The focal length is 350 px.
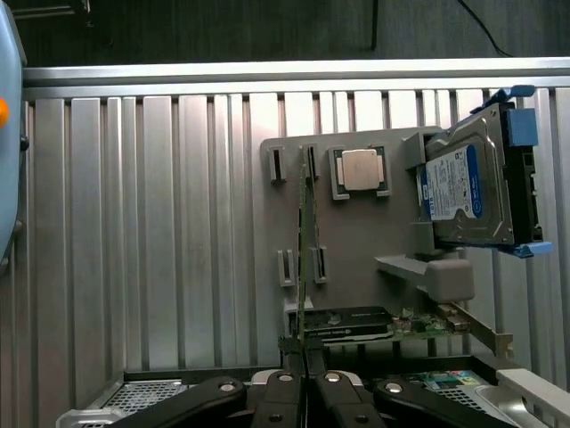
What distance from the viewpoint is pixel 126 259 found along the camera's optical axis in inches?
15.15

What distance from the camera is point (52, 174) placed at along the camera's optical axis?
386 millimetres

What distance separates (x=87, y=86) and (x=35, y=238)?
0.180 metres

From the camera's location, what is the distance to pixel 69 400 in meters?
0.373

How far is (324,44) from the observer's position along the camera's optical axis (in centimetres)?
126.9

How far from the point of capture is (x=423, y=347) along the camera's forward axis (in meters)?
0.388

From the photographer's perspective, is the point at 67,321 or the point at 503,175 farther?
the point at 67,321

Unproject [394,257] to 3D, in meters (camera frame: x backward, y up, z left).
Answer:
(-0.382, -0.043, -0.121)

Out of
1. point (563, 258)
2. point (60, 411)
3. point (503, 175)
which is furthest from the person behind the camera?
point (563, 258)

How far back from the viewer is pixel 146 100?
1.285 ft

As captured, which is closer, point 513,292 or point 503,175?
point 503,175

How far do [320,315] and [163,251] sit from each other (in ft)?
0.601

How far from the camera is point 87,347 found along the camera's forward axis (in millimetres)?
378

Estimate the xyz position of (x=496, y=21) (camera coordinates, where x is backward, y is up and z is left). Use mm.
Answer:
(-1315, 744, -805)

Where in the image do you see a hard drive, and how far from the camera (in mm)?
[468,191], 285 mm

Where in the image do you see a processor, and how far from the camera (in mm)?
[361, 169], 375 mm

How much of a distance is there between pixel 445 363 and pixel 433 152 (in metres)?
0.224

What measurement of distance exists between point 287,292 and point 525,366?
0.937ft

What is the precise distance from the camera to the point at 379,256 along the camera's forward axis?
15.18 inches
